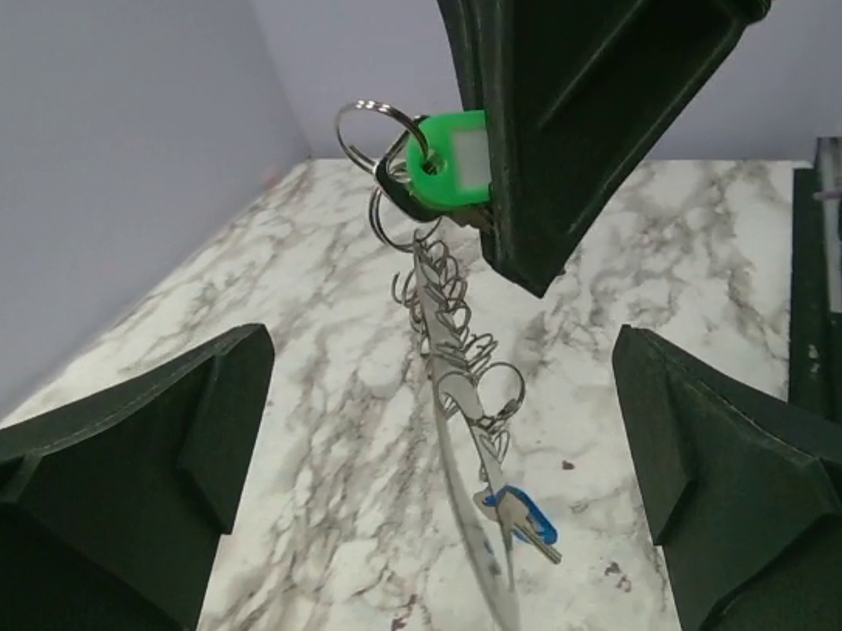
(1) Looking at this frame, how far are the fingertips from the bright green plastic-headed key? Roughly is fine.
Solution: Distance from the claw tips to the bright green plastic-headed key is estimated at 41 mm.
